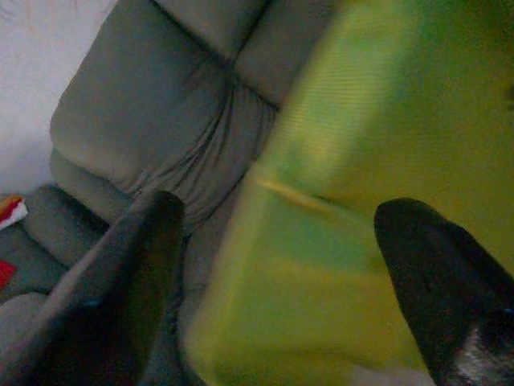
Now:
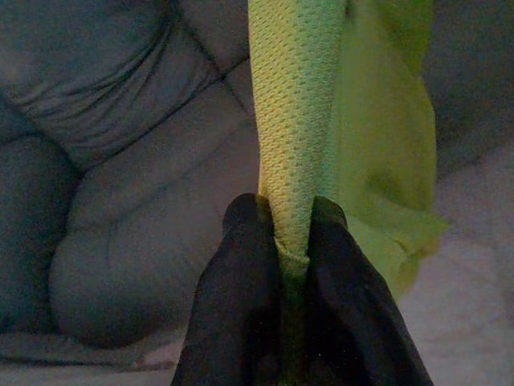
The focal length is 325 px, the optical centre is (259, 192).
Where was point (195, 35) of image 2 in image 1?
[255, 90]
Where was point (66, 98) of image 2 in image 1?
[162, 178]
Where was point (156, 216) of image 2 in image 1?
hidden
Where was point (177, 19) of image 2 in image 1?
[237, 81]
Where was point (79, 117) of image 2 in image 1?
[176, 191]
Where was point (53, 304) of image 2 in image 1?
[184, 365]
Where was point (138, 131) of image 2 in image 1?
[225, 190]
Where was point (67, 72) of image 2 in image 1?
[159, 156]
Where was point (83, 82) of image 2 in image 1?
[173, 160]
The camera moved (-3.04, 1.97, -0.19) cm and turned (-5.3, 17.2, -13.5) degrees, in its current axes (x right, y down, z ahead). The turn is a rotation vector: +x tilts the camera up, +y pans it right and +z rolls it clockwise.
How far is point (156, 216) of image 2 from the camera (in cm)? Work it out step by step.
Match in image 1: hidden, so can't triangulate
Depth ≈ 61.9 cm
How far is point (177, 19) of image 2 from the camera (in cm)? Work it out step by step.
Match in image 1: (237, 81)
Lens distortion: small
Without the rotation = (237, 81) rotated by (5.3, -17.2, 13.5) degrees = (166, 24)
Disparity in x = 166 - 177 = -11 px
Pixels from centre = 166 - 259 = -93 px
Depth = (focal length * move right - pixels from centre * move ahead) / disparity = (325 * (-3.04) - (-93) * (-0.19)) / (-11) = (-988 - 17.67) / (-11) = -1005.67 / (-11) = 91.4 cm
